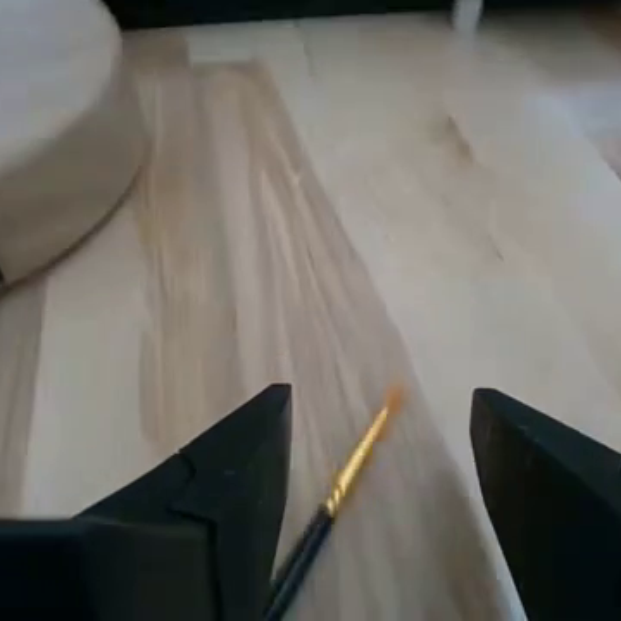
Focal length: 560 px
| fingertip-to-thin paint brush at (349, 464) distance | 0.7 inches |
